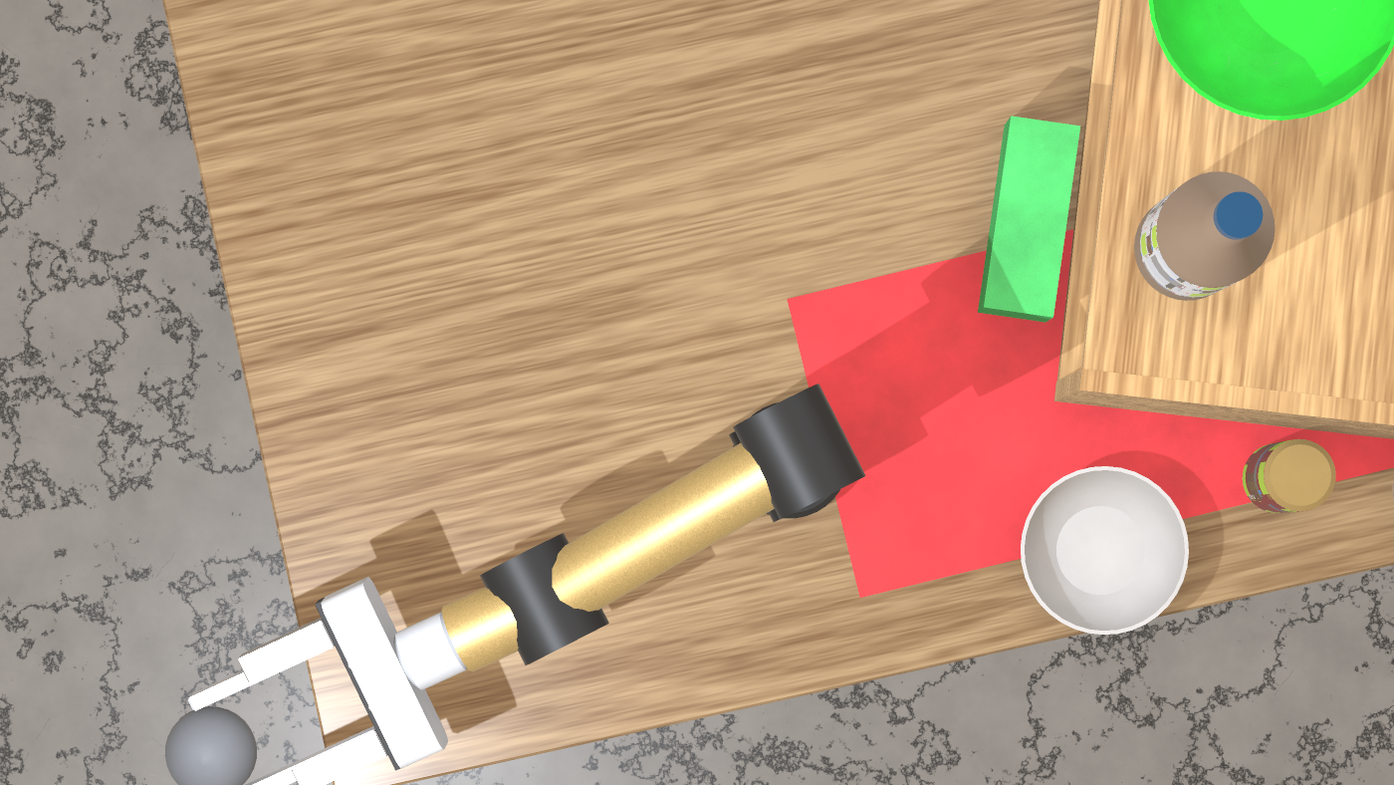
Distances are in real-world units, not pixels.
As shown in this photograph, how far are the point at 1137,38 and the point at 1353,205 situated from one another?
0.640 ft

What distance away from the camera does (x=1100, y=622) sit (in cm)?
329.3

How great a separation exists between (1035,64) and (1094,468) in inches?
12.43

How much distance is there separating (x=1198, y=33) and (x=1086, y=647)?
123.8 centimetres

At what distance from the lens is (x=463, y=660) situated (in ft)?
10.261

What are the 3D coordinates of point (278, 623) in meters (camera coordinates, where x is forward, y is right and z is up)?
(4.231, -0.407, -0.224)

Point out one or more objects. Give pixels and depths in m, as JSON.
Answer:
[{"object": "ball", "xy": [210, 748], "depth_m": 3.137}, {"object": "bottle", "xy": [1205, 236], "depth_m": 2.869}]

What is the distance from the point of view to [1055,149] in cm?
325.9

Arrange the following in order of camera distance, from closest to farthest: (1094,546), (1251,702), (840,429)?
(840,429), (1094,546), (1251,702)

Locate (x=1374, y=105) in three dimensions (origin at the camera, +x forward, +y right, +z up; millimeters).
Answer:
(3107, 484, 205)

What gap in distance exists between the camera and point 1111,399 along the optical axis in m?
3.194

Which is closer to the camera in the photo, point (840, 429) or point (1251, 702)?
point (840, 429)

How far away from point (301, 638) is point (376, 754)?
10.1 centimetres

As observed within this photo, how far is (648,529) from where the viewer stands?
3078 millimetres

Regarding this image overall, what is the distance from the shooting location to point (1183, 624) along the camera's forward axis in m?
4.231

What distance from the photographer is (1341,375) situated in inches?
122.05

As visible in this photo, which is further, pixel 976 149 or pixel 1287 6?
pixel 976 149

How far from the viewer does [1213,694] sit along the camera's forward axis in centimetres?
422.8
